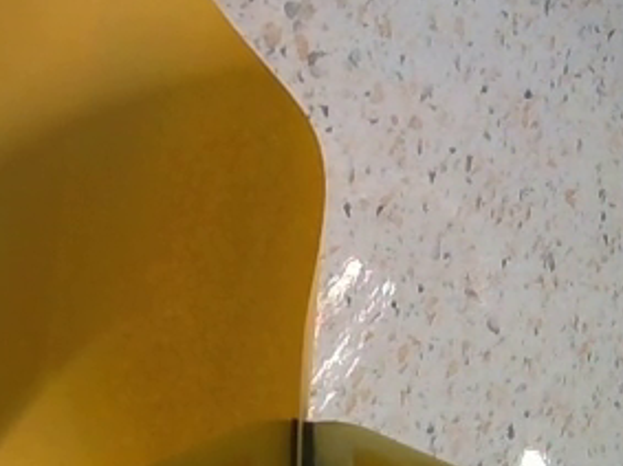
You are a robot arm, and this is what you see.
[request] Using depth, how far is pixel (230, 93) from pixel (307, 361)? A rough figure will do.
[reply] 2 in.
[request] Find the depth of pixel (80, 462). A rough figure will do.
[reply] 5 in.
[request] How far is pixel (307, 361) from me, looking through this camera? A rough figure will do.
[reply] 6 in.
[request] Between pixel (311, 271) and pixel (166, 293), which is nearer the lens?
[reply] Pixel (166, 293).
